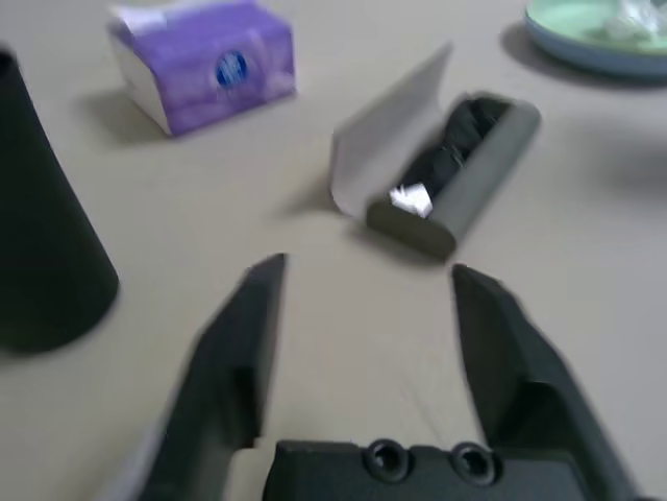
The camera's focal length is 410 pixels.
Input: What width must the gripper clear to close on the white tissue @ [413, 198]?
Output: ~2.2 centimetres
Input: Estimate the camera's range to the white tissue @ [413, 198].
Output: ~23.1 centimetres
